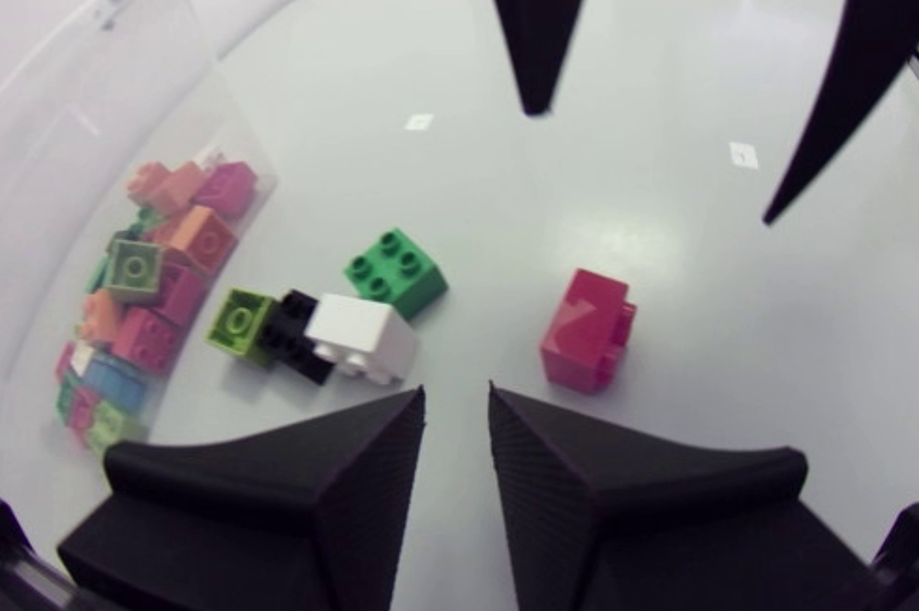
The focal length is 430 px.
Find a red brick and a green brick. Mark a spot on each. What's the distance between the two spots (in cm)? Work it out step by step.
Red brick: pixel (587, 332), depth ≈ 12.6 cm
Green brick: pixel (394, 272), depth ≈ 17.4 cm
Difference across the image ≈ 6.9 cm
Depth difference = 17.4 − 12.6 = 4.8 cm
Straight-line distance = √(difference across the image² + depth difference²) = √(6.9² + 4.8²) = 8.4 cm
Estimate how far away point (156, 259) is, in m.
0.189
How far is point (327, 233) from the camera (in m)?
0.228
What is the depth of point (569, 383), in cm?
14.4
